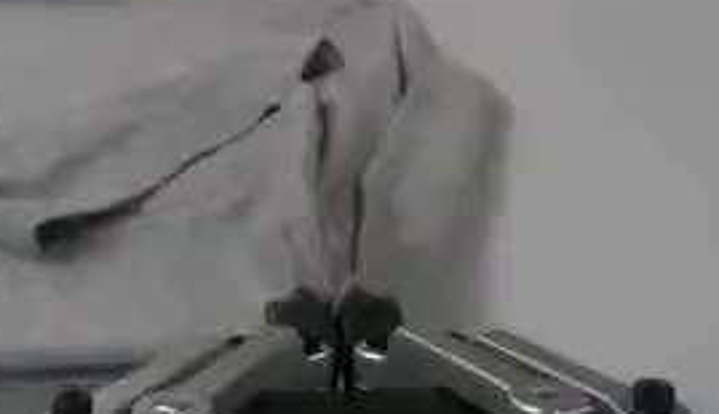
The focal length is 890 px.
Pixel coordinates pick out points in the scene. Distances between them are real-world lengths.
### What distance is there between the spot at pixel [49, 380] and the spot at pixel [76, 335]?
15 mm

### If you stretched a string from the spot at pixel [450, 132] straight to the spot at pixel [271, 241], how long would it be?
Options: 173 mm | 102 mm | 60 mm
102 mm

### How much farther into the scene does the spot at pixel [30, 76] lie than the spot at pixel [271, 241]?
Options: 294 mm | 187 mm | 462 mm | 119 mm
119 mm

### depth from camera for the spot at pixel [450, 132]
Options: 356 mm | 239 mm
356 mm

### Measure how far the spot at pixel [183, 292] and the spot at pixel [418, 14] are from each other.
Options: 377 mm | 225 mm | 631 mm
225 mm

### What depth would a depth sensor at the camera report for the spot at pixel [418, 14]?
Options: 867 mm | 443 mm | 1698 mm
443 mm

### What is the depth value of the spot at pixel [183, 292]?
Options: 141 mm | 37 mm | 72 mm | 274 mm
274 mm

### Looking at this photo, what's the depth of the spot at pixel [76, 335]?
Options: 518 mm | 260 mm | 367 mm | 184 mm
260 mm

